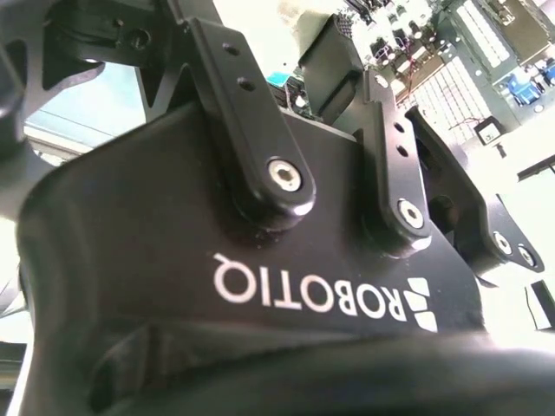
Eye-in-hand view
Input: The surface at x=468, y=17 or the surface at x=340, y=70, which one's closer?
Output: The closer one is the surface at x=340, y=70.
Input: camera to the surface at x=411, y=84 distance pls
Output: 32.7 cm from the camera.
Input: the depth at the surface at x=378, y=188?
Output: It's 9.2 cm away.
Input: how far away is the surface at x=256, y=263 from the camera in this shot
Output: 7.1 cm.
